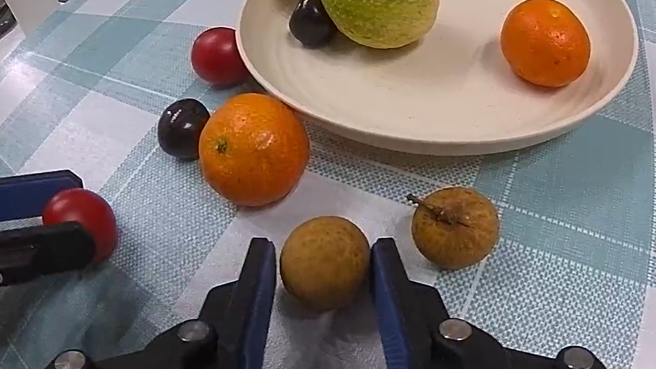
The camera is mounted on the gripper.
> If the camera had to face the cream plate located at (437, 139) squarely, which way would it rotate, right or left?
Right
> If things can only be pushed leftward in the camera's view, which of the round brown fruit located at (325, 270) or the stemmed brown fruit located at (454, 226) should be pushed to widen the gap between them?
The round brown fruit
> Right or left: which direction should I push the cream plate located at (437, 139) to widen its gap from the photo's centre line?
Right
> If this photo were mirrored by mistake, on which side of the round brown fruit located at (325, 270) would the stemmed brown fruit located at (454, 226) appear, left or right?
Left
